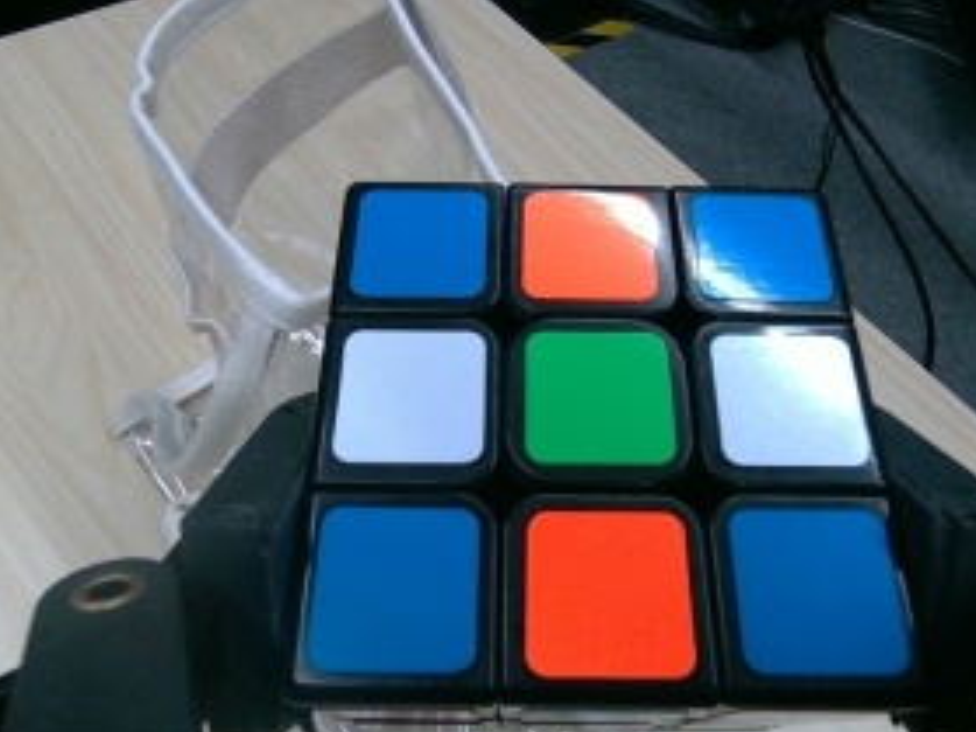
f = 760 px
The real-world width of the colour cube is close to 2.2 inches.
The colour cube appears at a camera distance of 2.9 inches.
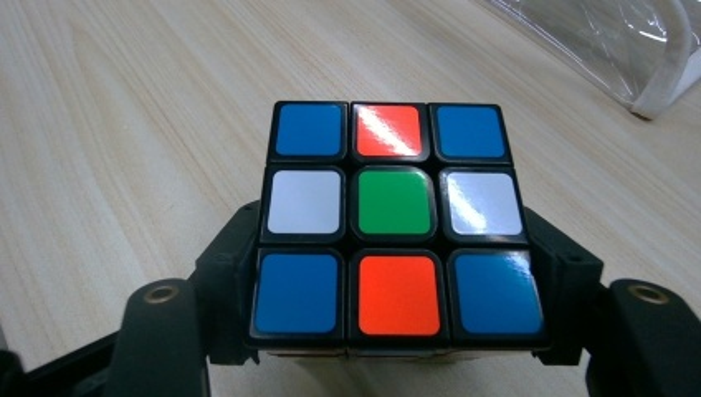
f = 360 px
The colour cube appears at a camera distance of 2.9 inches.
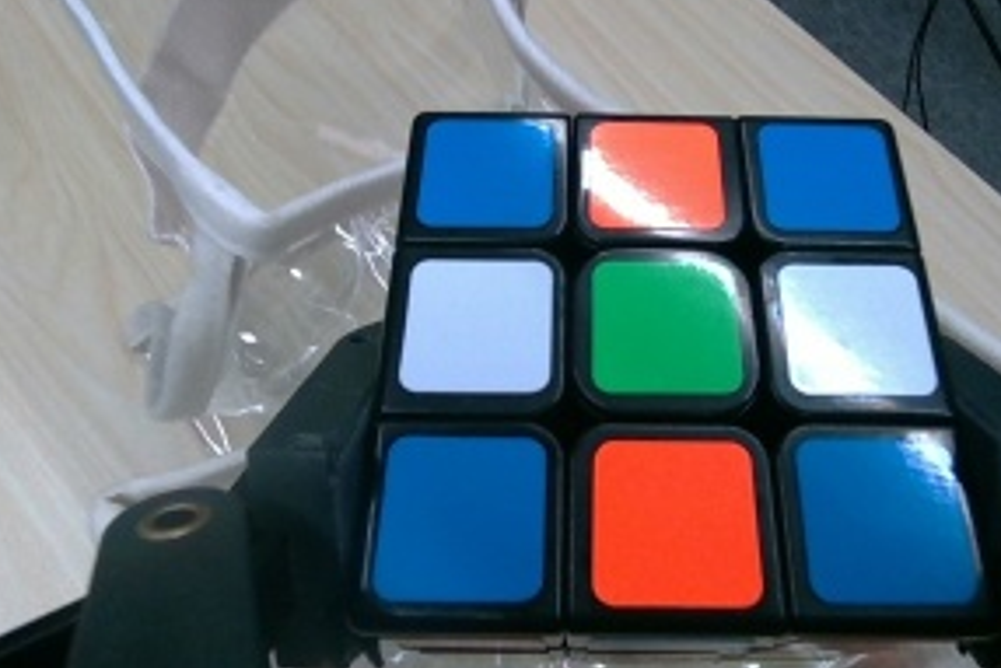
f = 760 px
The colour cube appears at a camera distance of 2.9 inches.
